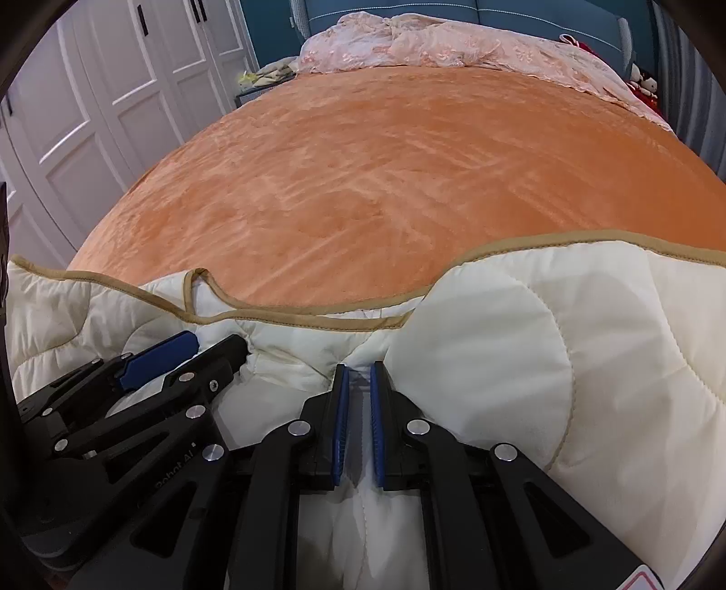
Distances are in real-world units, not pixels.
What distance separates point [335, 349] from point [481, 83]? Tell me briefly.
They're about 688 mm apart.
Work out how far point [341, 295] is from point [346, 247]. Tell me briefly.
Looks like 36 mm.
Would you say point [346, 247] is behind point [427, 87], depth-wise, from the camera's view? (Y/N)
N
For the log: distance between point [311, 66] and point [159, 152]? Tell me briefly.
Around 765 mm, point to point.
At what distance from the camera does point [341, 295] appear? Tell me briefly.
I'd estimate 144 mm.
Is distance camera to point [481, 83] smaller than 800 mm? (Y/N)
Y
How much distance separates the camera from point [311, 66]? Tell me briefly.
The camera is 856 mm from point [311, 66].
